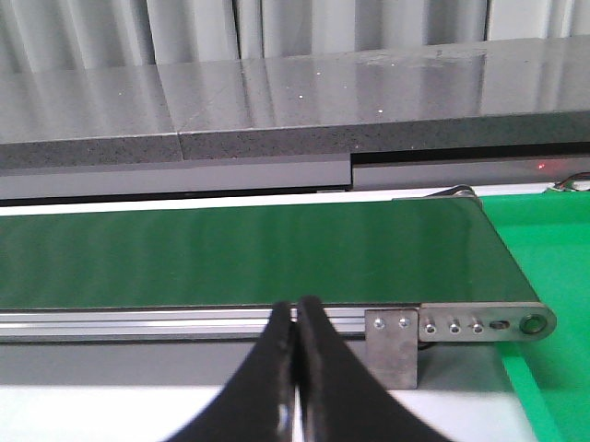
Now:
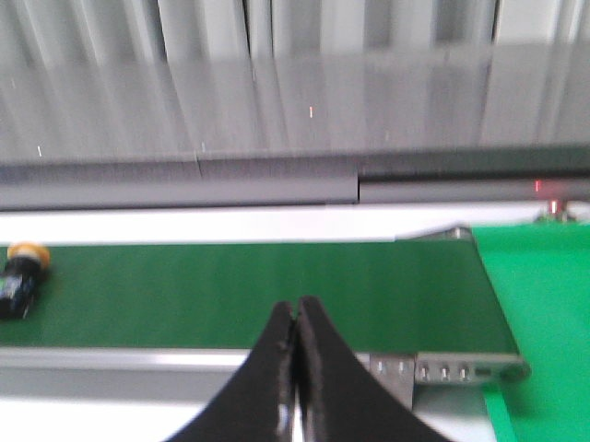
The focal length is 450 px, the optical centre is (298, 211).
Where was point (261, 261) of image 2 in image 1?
[244, 227]
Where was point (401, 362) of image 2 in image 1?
[402, 316]
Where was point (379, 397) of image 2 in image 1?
on the gripper
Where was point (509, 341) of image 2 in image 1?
[527, 290]
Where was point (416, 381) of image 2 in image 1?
[420, 339]
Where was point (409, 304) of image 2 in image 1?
[410, 259]
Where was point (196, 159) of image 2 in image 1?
[177, 134]
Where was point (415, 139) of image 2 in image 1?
[410, 114]
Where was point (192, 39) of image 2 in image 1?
[181, 44]
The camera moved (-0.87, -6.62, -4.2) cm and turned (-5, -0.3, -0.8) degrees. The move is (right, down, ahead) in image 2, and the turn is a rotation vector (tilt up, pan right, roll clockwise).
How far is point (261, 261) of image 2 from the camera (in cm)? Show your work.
Same point in image 1: (244, 227)
Lens distortion: small
Corrected for the turn = (244, 227) rotated by (5, 0.3, 0.8) degrees = (246, 187)
Shift in y = 187 - 261 = -74 px
Pixels from centre = 187 - 211 = -24 px
Depth = (focal length * move down - pixels from centre * move ahead) / shift = (450 * (-6.62) - (-24) * (-4.2)) / (-74) = (-2979 - 100.8) / (-74) = -3079.8 / (-74) = 41.6 cm
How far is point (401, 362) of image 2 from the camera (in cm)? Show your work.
Same point in image 1: (402, 316)
Lens distortion: small
Corrected for the turn = (402, 316) rotated by (5, 0.3, 0.8) degrees = (402, 277)
Shift in y = 277 - 362 = -85 px
Pixels from centre = 277 - 211 = 66 px
Depth = (focal length * move down - pixels from centre * move ahead) / shift = (450 * (-6.62) - 66 * (-4.2)) / (-85) = (-2979 - (-277.2)) / (-85) = -2701.8 / (-85) = 31.8 cm
